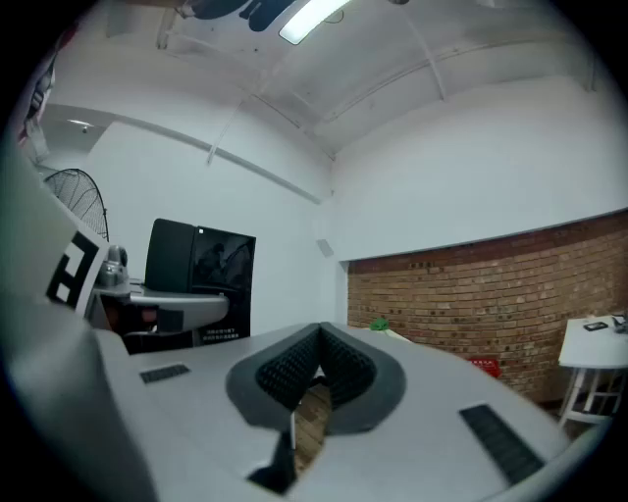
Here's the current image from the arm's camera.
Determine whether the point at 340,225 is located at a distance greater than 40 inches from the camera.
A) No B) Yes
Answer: B
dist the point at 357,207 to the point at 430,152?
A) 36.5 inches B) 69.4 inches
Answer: A
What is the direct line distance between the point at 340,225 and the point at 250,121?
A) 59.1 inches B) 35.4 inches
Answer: A
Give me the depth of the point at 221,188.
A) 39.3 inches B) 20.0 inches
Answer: A
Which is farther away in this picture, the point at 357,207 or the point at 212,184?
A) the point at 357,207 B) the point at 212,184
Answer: A
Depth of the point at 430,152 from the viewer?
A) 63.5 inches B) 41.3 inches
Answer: B
